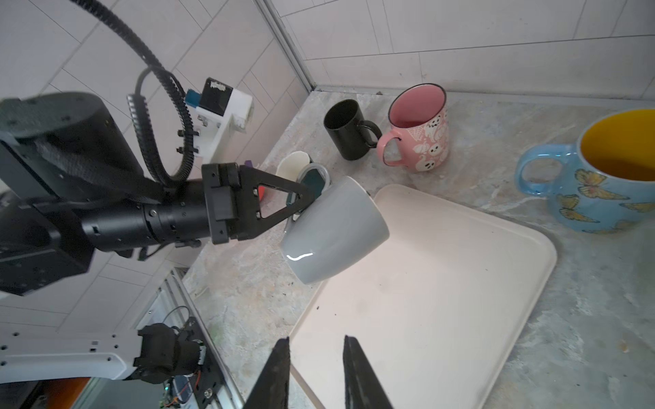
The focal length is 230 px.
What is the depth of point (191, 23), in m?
0.573
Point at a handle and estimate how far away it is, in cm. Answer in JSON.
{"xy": [558, 152], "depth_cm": 26.2}
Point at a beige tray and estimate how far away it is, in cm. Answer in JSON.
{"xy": [435, 300], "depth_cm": 35.0}
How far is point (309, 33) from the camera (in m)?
0.636
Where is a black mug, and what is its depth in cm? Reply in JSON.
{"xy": [351, 148], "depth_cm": 52.4}
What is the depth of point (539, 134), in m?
0.378
